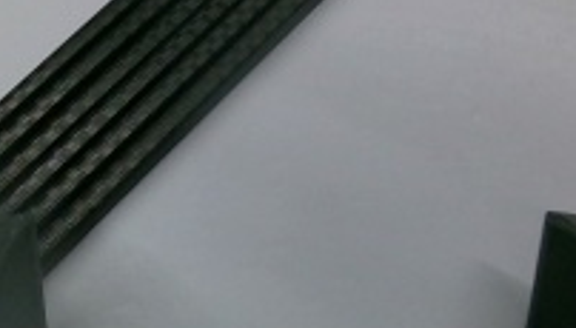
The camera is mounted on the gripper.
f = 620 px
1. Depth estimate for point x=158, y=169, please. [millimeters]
Point x=158, y=169 sits about 117 millimeters away.
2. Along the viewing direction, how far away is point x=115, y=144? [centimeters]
Approximately 11.7 centimeters.
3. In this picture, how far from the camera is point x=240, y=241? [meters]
0.110 meters from the camera.
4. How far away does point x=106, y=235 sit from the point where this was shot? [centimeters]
Somewhere near 10.9 centimeters.
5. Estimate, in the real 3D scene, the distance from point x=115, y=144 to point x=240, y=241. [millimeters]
Estimated: 31 millimeters.
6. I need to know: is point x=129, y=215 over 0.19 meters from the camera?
no
